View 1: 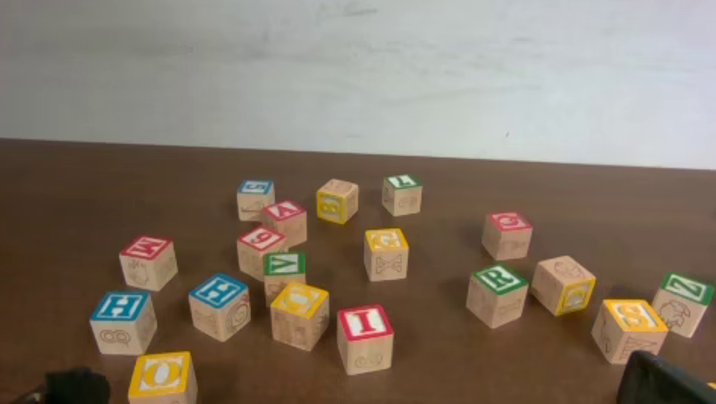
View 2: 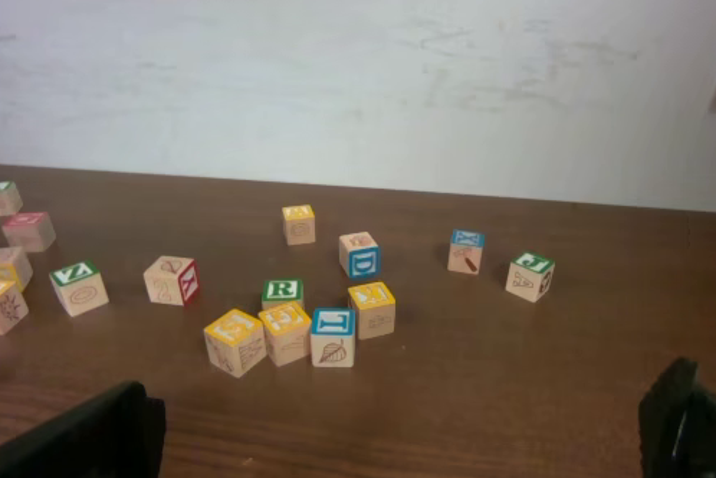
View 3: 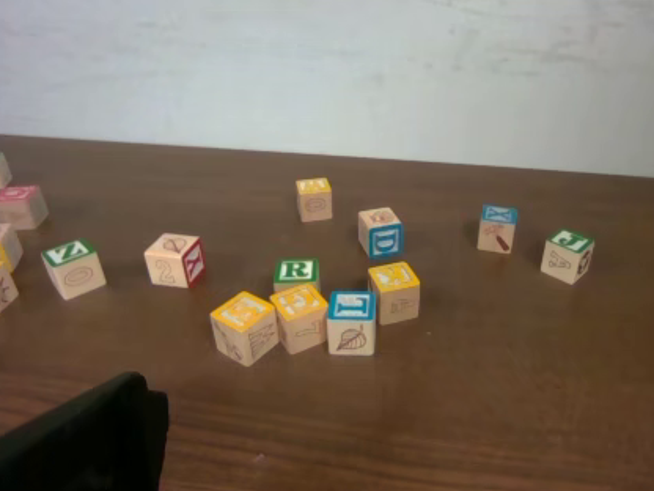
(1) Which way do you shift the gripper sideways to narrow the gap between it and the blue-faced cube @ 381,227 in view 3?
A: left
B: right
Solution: A
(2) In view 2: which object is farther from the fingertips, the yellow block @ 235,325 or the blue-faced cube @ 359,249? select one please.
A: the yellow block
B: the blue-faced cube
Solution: B
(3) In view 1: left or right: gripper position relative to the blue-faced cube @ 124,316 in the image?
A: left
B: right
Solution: B
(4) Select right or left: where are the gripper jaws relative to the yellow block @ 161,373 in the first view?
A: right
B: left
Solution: A
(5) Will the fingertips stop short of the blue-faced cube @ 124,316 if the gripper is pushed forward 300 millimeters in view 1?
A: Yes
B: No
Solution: B
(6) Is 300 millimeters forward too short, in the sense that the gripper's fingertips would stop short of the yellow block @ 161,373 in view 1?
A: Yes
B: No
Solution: B
